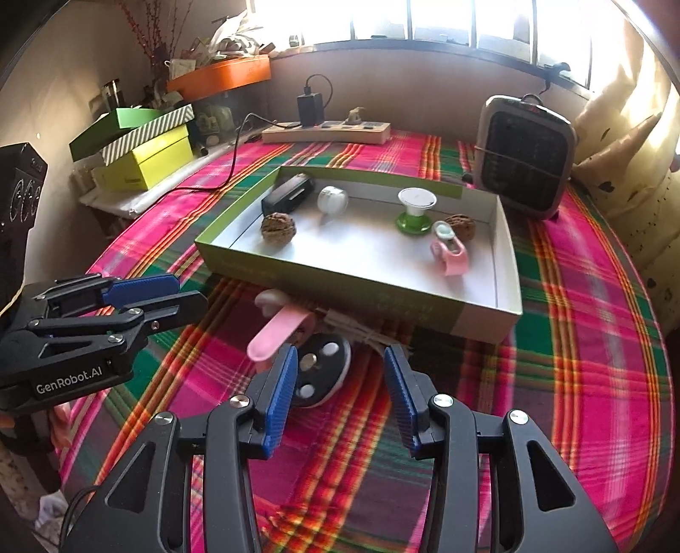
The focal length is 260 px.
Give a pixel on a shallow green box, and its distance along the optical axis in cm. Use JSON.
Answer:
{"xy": [340, 289], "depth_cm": 16.4}

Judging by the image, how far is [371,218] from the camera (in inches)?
9.76

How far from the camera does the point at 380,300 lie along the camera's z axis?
0.518ft

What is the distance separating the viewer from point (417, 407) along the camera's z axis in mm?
73

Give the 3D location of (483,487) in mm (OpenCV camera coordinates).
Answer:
(79, 110, 93)

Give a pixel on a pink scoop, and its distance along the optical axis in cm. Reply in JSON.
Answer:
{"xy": [276, 332], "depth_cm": 14.6}

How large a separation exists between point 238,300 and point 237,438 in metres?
0.145

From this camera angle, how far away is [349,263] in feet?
0.686

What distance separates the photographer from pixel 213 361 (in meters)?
0.158

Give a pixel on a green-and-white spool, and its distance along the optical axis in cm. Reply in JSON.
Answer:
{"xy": [417, 209], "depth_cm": 21.0}

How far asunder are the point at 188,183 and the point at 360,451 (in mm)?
449

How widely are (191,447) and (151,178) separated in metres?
0.546

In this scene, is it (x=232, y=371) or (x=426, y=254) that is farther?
(x=426, y=254)

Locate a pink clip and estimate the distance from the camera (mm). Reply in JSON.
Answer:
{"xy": [451, 255], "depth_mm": 178}

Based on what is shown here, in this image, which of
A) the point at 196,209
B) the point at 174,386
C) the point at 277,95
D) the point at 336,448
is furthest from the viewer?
the point at 277,95

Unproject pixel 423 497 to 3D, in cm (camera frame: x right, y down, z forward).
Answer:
(4.4, 10.9, 9.6)

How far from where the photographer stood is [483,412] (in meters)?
0.123

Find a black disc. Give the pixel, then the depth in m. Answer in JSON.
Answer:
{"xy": [323, 370], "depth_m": 0.130}

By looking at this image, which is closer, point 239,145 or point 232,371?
point 232,371

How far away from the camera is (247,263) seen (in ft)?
0.598

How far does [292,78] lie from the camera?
0.521 m

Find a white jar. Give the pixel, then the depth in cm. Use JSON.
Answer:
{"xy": [332, 200], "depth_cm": 23.9}

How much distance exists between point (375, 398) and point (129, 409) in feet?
0.582
